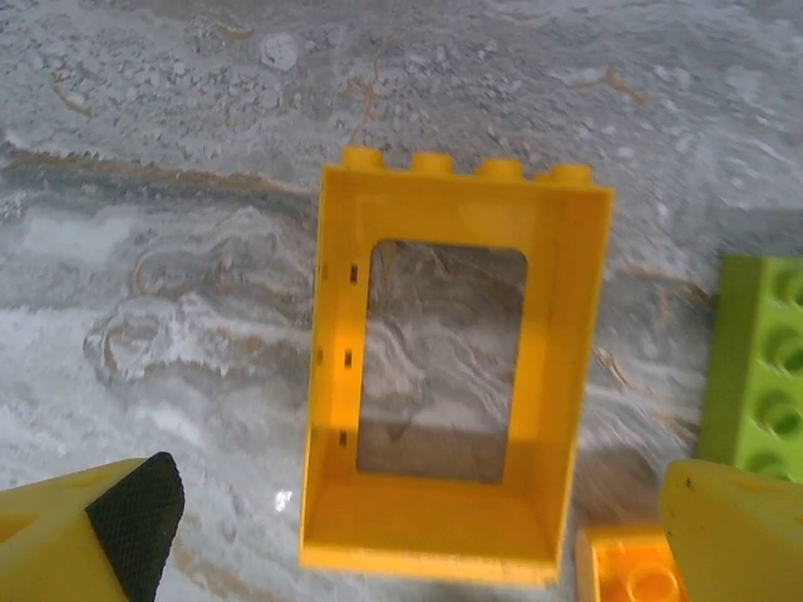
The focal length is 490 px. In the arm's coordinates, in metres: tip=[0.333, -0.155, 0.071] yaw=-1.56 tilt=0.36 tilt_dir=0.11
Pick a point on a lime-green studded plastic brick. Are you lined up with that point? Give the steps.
Lime-green studded plastic brick: at (750, 432)
Going straight down, the gripper lands at: (421, 402)
Gap right in the picture ≈ 0.084 m
Gap up in the picture ≈ -0.001 m
Picture right, in the arm's axes = (cos(yaw), sin(yaw)) = (cos(-1.56), sin(-1.56)) = (0.011, -1.000)
Picture up, in the arm's axes = (-sin(yaw), cos(yaw)) = (1.000, 0.011)
Move = gap right × picture right + gap up × picture up = 0.084 × (0.011, -1.000) + (-0.001) × (1.000, 0.011) = (0.000, -0.084) m
Target = tip + move = (0.333, -0.155) + (0.000, -0.084) = (0.333, -0.239) m
Length of the move = √(0.000² + (-0.084)²) = 0.084 m
Lined up (within 0.02 m)? 0.084 ≥ 0.02, so no
